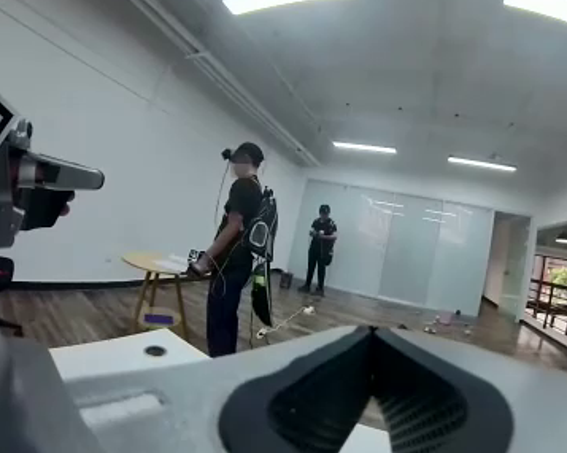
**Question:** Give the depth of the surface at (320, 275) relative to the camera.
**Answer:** About 14.2 feet

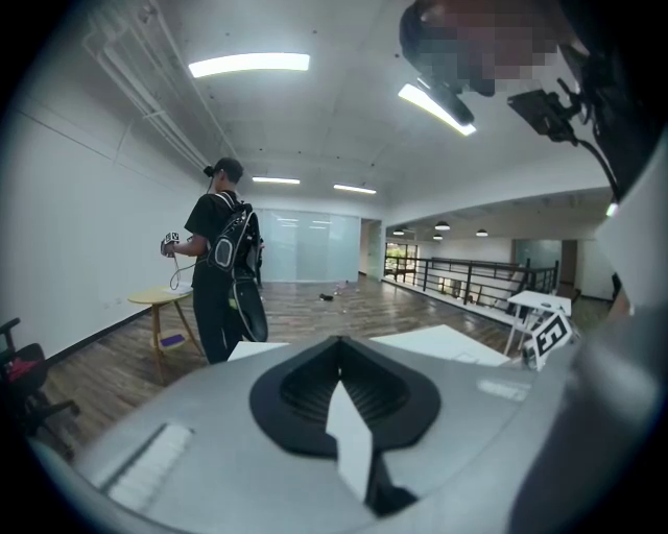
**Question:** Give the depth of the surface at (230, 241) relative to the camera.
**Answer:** About 2.6 feet

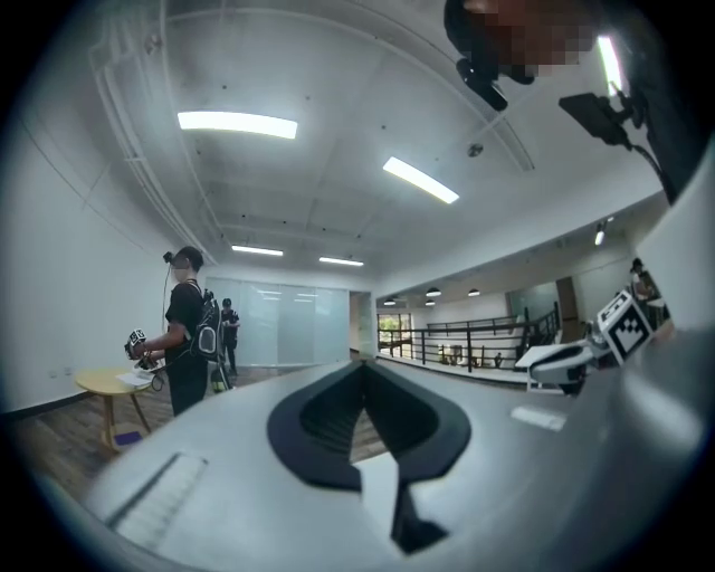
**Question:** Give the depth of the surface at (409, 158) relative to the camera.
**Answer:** About 7.3 feet

